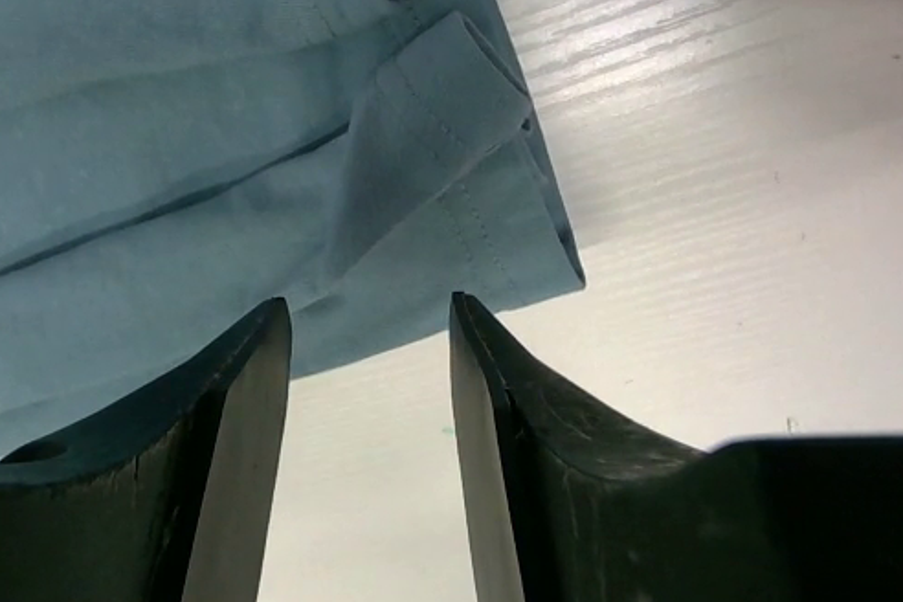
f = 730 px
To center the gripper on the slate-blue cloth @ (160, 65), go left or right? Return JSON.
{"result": "left"}

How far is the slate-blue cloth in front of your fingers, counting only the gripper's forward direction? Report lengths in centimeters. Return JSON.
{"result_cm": 5.8}

